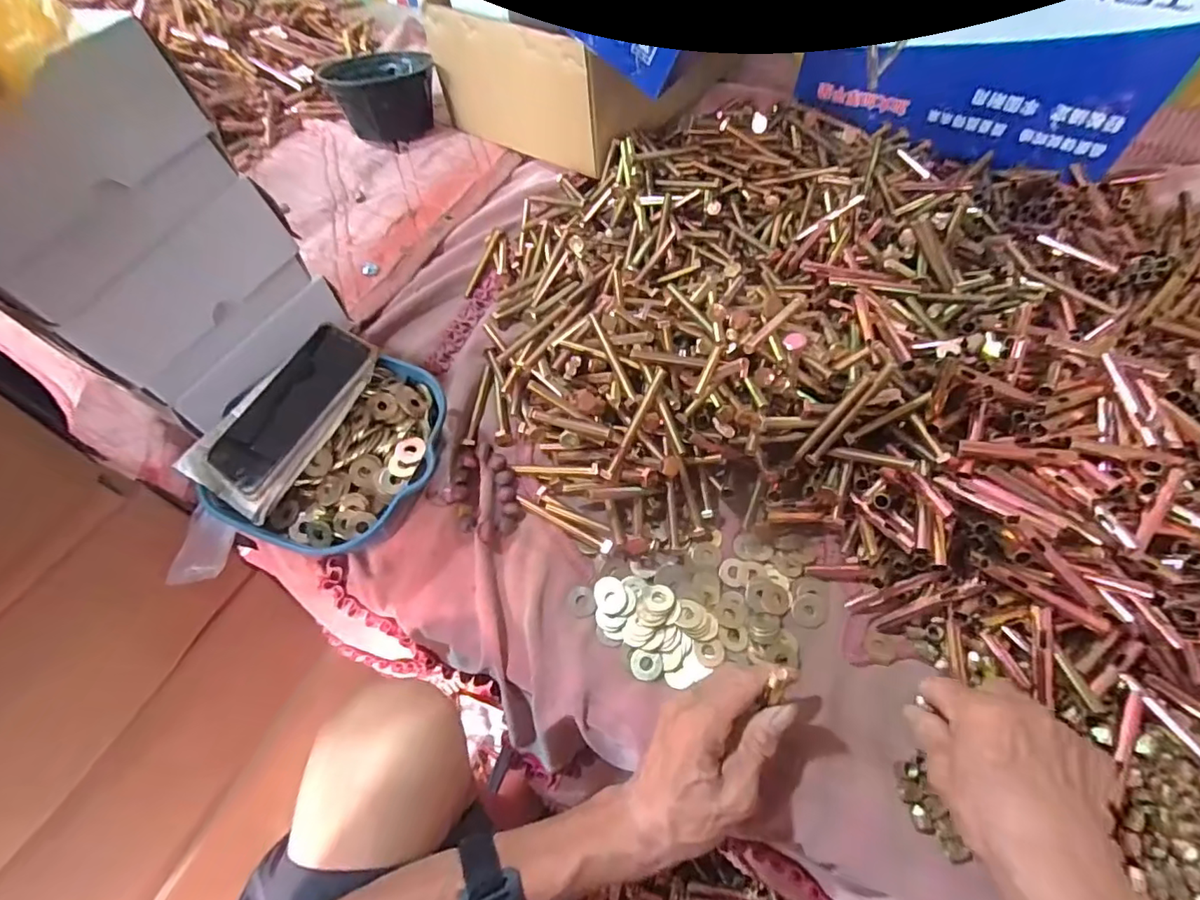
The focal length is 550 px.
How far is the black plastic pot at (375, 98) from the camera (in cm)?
80.8
